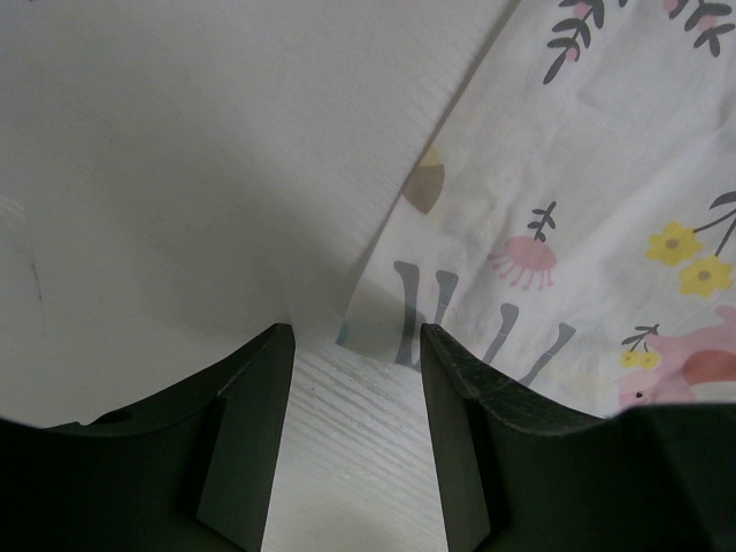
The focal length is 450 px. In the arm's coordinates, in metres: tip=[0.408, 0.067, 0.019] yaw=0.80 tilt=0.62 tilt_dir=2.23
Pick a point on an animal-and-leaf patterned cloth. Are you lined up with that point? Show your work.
Animal-and-leaf patterned cloth: pixel (560, 227)
Spot straight below the gripper: (353, 328)
Error right in the picture: about 0.069 m
Error up in the picture: about 0.034 m
Picture right, in the arm's axes = (cos(yaw), sin(yaw)) = (cos(0.80), sin(0.80)) = (0.697, 0.717)
Picture up, in the arm's axes = (-sin(yaw), cos(yaw)) = (-0.717, 0.697)
Move = error right * picture right + error up * picture up = 0.069 * (0.697, 0.717) + 0.034 * (-0.717, 0.697) = (0.024, 0.073) m
New position = tip + move = (0.408, 0.067) + (0.024, 0.073) = (0.432, 0.140) m
Length of the move = sqrt(0.024^2 + 0.073^2) = 0.077 m
Lined up (within 0.02 m)? 0.077 >= 0.02, so no
